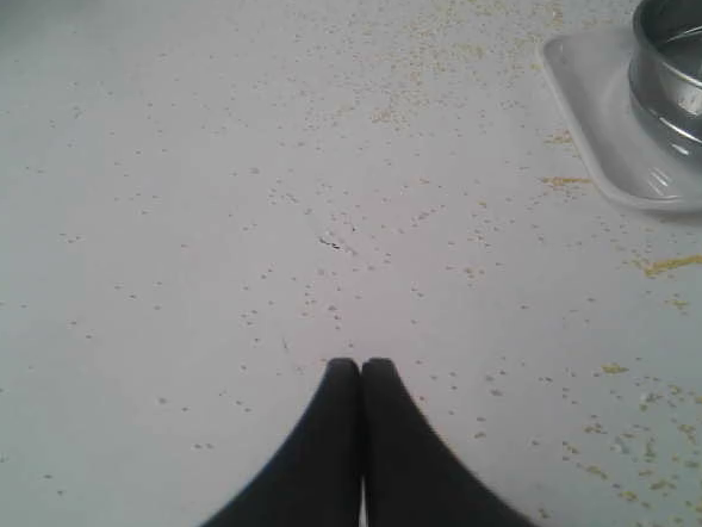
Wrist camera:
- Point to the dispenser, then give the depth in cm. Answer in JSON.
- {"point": null, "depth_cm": null}
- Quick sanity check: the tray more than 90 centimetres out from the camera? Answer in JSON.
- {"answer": false}
